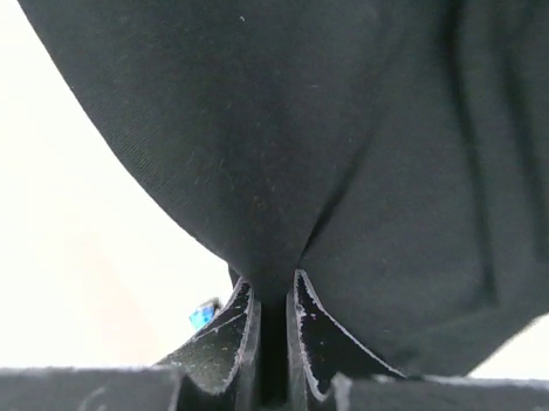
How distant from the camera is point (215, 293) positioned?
0.938 feet

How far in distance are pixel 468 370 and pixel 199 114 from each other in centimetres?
18.5

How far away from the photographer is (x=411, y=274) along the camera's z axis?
202 millimetres

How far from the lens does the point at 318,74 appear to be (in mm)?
177

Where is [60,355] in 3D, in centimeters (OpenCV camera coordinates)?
(-14.1, 9.9, 30.2)

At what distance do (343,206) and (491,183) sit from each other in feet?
0.208

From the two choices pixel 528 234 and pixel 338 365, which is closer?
pixel 338 365

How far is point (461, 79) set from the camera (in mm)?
180

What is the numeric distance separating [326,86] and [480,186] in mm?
79

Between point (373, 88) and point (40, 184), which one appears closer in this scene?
point (373, 88)

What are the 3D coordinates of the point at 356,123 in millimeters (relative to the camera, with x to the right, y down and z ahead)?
(33, -33, 184)

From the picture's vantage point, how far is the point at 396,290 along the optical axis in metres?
0.205

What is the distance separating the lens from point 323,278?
198 millimetres

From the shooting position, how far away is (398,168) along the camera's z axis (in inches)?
7.55

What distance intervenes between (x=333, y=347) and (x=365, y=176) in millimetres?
117

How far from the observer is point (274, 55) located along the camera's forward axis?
0.583 ft

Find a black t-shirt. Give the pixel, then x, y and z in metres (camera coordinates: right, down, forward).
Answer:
[301, 95], at (0.011, -0.043, 0.180)

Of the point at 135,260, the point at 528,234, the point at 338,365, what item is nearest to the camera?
the point at 338,365
